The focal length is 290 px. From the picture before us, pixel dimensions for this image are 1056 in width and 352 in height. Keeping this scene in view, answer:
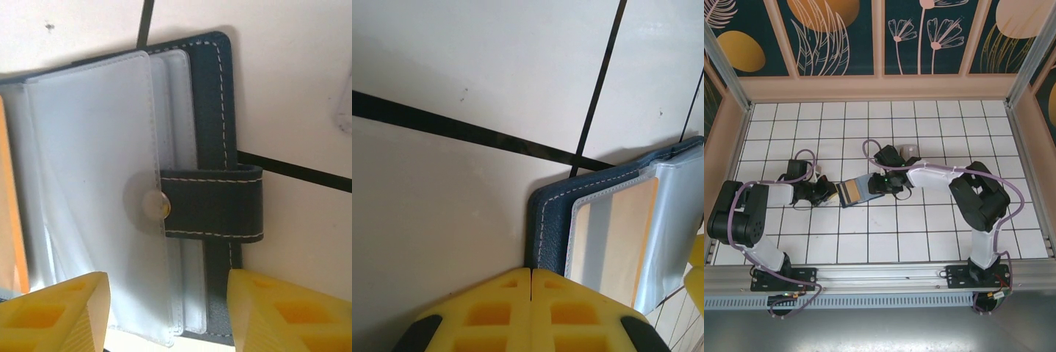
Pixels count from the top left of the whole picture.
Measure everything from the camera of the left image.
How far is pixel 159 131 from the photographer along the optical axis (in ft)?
0.306

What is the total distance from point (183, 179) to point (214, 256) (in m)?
0.029

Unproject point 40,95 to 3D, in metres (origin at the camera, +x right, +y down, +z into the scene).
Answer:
(-0.052, -0.031, 0.107)

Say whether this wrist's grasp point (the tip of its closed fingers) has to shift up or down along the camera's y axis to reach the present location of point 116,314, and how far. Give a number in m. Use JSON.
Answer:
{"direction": "down", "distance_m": 0.018}

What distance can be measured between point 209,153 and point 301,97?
0.031 meters

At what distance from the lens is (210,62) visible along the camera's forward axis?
8.8cm

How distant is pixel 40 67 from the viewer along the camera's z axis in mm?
117

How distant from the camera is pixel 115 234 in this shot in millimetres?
104

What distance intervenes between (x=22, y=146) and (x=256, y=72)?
0.095m

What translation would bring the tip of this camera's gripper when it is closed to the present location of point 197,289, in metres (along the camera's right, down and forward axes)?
(0.010, 0.004, 0.008)

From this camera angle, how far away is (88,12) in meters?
0.106

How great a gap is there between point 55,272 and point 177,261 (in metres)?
0.058

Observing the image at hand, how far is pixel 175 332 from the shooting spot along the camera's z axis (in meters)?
0.104

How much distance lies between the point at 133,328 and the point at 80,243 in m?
0.039

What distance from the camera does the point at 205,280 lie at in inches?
3.90

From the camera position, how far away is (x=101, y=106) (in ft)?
0.323

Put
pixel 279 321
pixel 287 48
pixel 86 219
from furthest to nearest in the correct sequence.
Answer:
1. pixel 86 219
2. pixel 287 48
3. pixel 279 321

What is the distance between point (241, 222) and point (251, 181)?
12mm

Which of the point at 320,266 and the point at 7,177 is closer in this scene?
the point at 320,266

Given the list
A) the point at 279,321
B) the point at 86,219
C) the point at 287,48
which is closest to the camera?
the point at 279,321

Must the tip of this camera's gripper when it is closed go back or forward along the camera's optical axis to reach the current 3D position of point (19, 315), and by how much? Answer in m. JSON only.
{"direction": "back", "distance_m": 0.027}

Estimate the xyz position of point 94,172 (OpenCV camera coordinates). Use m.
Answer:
(-0.029, -0.001, 0.103)

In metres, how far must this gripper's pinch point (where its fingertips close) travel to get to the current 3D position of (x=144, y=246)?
0.016

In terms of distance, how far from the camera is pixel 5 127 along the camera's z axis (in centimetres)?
11.3

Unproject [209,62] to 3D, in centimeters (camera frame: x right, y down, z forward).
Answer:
(1.0, -3.4, 8.8)

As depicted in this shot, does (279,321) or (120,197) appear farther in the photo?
(120,197)
